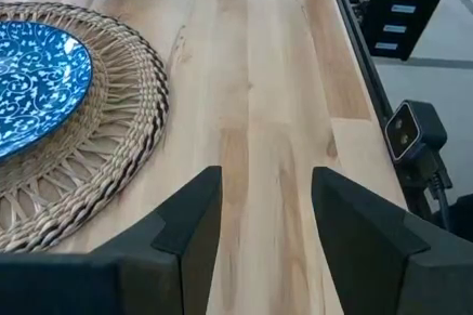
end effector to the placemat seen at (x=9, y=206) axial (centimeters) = 14.5
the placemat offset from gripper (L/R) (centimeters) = left: 19.3
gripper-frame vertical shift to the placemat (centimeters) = down: 10.4
